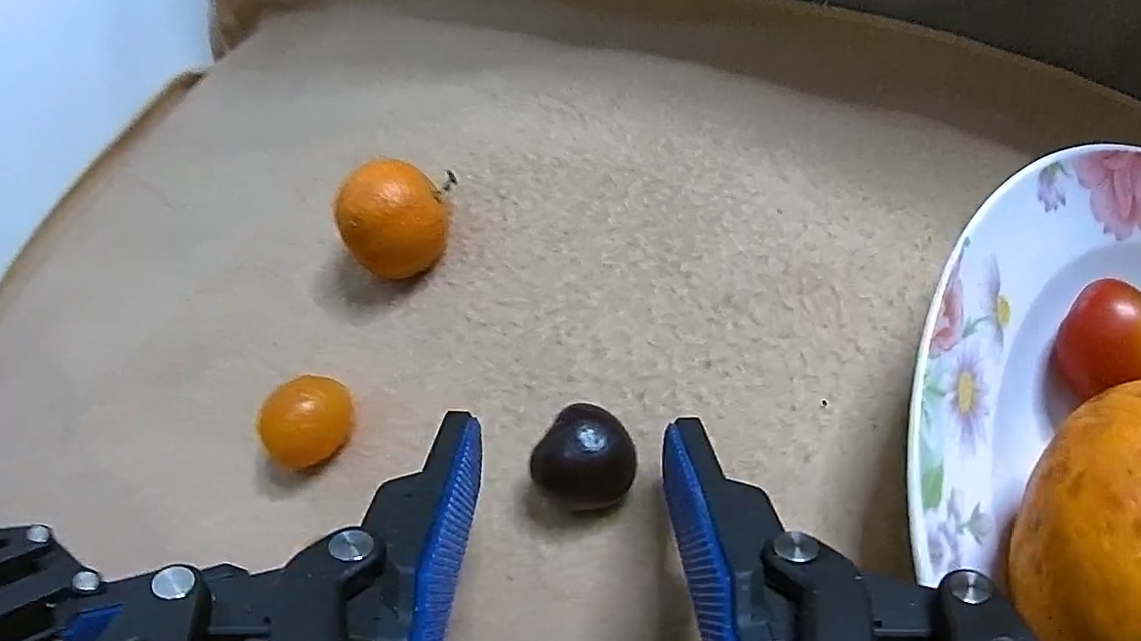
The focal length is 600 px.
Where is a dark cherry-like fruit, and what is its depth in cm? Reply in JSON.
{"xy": [585, 459], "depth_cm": 12.3}
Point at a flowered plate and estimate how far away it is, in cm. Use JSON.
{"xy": [969, 455], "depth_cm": 9.7}
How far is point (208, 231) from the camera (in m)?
0.225
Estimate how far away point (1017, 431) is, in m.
0.104
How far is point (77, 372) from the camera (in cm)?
19.7
